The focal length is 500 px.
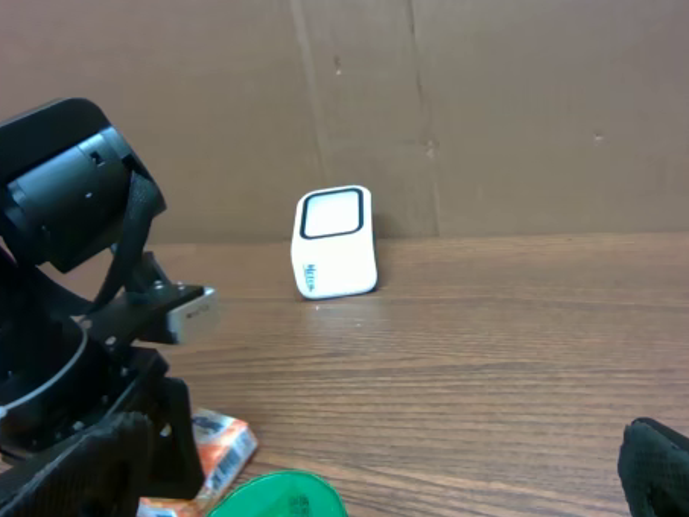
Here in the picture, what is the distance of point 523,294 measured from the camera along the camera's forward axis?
0.477 meters

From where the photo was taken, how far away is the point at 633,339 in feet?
1.251

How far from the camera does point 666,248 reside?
50.2 cm

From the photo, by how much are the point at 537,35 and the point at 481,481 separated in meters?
0.437

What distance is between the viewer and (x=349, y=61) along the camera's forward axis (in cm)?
58.8

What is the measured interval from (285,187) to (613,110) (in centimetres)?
42.5

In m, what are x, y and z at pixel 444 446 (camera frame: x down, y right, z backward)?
(0.126, 0.068, -0.326)

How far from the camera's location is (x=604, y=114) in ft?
1.656

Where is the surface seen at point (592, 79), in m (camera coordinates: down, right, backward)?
(-0.188, 0.260, -0.495)

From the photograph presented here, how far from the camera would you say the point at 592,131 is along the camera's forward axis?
0.517 m

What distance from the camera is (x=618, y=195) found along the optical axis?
53.5 centimetres

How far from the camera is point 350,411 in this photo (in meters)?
0.377

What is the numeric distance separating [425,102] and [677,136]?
0.900ft

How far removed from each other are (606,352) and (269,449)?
269 millimetres

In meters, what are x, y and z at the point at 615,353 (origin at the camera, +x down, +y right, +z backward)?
(0.075, 0.214, -0.371)

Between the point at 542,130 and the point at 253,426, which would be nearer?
the point at 253,426

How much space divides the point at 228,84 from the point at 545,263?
462 mm

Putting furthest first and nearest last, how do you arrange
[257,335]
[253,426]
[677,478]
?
[257,335]
[253,426]
[677,478]

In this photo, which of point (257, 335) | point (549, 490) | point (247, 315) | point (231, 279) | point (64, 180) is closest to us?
point (64, 180)

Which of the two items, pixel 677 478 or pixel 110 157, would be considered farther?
pixel 110 157

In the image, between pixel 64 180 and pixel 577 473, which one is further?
pixel 577 473

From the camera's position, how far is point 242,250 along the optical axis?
2.430 feet

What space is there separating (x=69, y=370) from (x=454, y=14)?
0.487m
